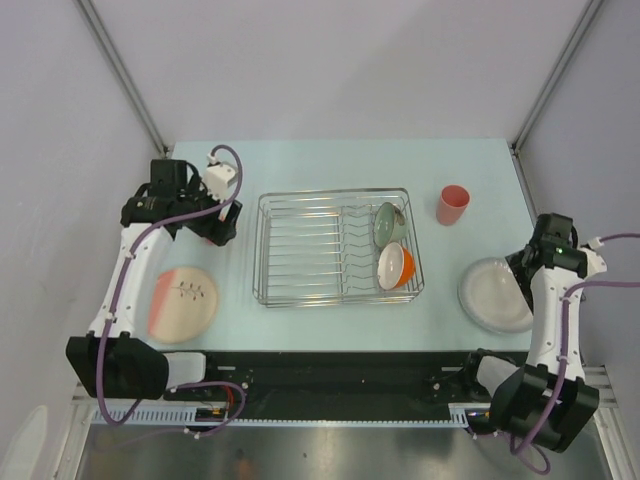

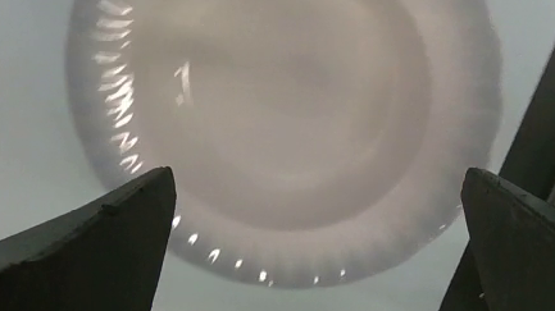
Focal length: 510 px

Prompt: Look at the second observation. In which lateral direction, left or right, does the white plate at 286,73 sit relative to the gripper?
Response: left

